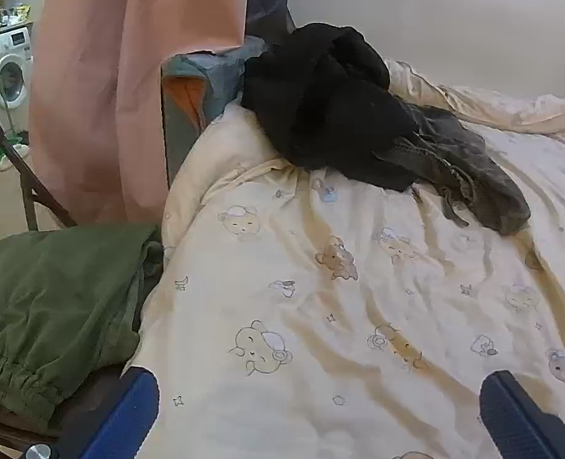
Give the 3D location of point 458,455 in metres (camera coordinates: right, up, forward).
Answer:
(0.139, -0.180, 0.240)

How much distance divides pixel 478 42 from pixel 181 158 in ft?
5.01

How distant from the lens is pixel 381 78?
0.63 metres

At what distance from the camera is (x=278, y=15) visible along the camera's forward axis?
0.91 meters

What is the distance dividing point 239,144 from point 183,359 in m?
0.33

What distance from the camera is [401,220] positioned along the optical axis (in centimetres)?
52.9

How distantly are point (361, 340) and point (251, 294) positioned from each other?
0.12 m

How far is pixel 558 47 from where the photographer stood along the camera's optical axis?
1.33m

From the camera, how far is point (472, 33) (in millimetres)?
1396

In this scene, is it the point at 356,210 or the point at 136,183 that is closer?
the point at 356,210

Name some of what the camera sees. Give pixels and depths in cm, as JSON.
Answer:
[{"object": "quilt", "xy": [346, 423], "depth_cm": 27.0}]

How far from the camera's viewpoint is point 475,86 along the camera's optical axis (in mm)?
1512

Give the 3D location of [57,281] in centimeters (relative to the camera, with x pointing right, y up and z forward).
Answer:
(-24.9, -5.0, 36.2)

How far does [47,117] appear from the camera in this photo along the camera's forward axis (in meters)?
0.63

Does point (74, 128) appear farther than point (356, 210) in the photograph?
Yes

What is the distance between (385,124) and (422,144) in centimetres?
8.4

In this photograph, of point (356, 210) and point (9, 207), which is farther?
point (9, 207)

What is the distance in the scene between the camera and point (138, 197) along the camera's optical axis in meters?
0.70
